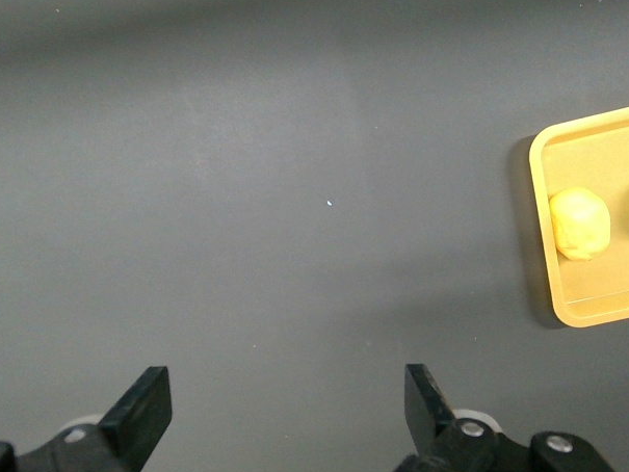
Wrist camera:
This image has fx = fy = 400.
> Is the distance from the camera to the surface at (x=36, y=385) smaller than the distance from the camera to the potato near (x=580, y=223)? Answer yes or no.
No.
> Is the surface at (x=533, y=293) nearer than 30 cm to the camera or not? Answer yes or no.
No.
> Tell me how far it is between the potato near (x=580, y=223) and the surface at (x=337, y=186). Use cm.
29.6 cm.
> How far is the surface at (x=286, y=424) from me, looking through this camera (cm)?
57.7 cm.
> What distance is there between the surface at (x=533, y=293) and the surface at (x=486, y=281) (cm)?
6.8 cm.
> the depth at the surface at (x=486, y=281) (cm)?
54.3 cm.
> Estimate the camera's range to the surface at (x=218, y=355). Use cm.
56.6 cm.
